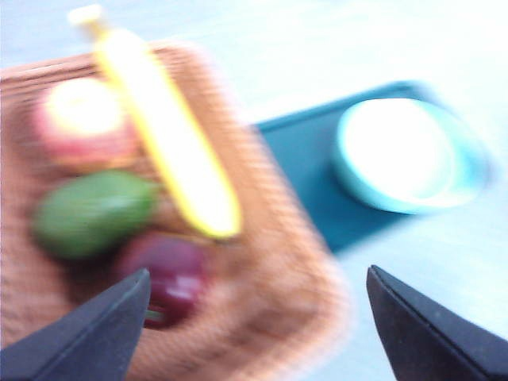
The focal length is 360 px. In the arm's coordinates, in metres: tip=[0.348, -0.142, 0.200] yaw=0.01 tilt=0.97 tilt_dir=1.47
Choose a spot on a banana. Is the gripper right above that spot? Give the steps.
Banana: pixel (171, 151)
Spot straight below the gripper: (228, 358)
Error right in the picture ≈ -0.056 m
Error up in the picture ≈ 0.148 m
Picture right, in the arm's axes = (cos(yaw), sin(yaw)) = (cos(0.01), sin(0.01)) = (1.000, 0.010)
Picture up, in the arm's axes = (-sin(yaw), cos(yaw)) = (-0.010, 1.000)
Move = error right · picture right + error up · picture up = -0.056 · (1.000, 0.010) + 0.148 · (-0.010, 1.000) = (-0.057, 0.147) m
Target = tip + move = (0.348, -0.142) + (-0.057, 0.147) = (0.291, 0.005) m
Distance to move = √((-0.057)² + 0.147²) = 0.158 m
Lined up (within 0.02 m)? 0.158 ≥ 0.02, so no
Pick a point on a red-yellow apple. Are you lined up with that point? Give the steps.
Red-yellow apple: pixel (83, 120)
Spot straight below the gripper: (228, 358)
Error right in the picture ≈ -0.115 m
Error up in the picture ≈ 0.144 m
Picture right, in the arm's axes = (cos(yaw), sin(yaw)) = (cos(0.01), sin(0.01)) = (1.000, 0.010)
Picture up, in the arm's axes = (-sin(yaw), cos(yaw)) = (-0.010, 1.000)
Move = error right · picture right + error up · picture up = -0.115 · (1.000, 0.010) + 0.144 · (-0.010, 1.000) = (-0.116, 0.143) m
Target = tip + move = (0.348, -0.142) + (-0.116, 0.143) = (0.232, 0.001) m
Distance to move = √((-0.116)² + 0.143²) = 0.184 m
Lined up (within 0.02 m)? 0.184 ≥ 0.02, so no
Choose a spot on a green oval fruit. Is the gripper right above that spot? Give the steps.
Green oval fruit: pixel (92, 213)
Spot straight below the gripper: (228, 358)
Error right in the picture ≈ -0.098 m
Error up in the picture ≈ 0.081 m
Picture right, in the arm's axes = (cos(yaw), sin(yaw)) = (cos(0.01), sin(0.01)) = (1.000, 0.010)
Picture up, in the arm's axes = (-sin(yaw), cos(yaw)) = (-0.010, 1.000)
Move = error right · picture right + error up · picture up = -0.098 · (1.000, 0.010) + 0.081 · (-0.010, 1.000) = (-0.099, 0.080) m
Target = tip + move = (0.348, -0.142) + (-0.099, 0.080) = (0.249, -0.062) m
Distance to move = √((-0.099)² + 0.080²) = 0.127 m
Lined up (within 0.02 m)? 0.127 ≥ 0.02, so no
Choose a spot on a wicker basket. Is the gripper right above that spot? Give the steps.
Wicker basket: pixel (270, 302)
Spot straight below the gripper: (228, 358)
Error right in the picture ≈ 0.032 m
Error up in the picture ≈ 0.046 m
Picture right, in the arm's axes = (cos(yaw), sin(yaw)) = (cos(0.01), sin(0.01)) = (1.000, 0.010)
Picture up, in the arm's axes = (-sin(yaw), cos(yaw)) = (-0.010, 1.000)
Move = error right · picture right + error up · picture up = 0.032 · (1.000, 0.010) + 0.046 · (-0.010, 1.000) = (0.032, 0.046) m
Target = tip + move = (0.348, -0.142) + (0.032, 0.046) = (0.380, -0.096) m
Distance to move = √(0.032² + 0.046²) = 0.056 m
Lined up (within 0.02 m)? 0.056 ≥ 0.02, so no
